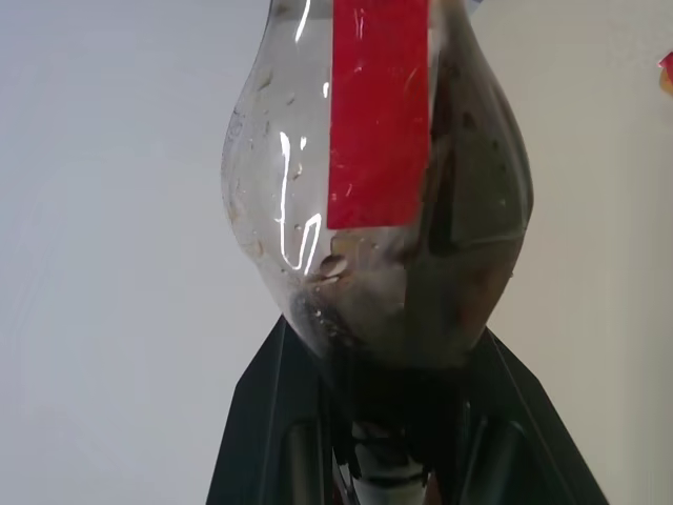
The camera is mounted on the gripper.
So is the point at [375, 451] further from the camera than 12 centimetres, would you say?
no
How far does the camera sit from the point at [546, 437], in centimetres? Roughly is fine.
About 6 centimetres from the camera.
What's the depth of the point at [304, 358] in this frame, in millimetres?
It's about 67 millimetres away.
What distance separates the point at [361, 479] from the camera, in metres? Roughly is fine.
Somewhere near 0.07 metres.
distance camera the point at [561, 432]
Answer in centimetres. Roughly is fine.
Estimated at 6 centimetres.
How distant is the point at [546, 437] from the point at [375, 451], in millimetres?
I'd say 27 millimetres.
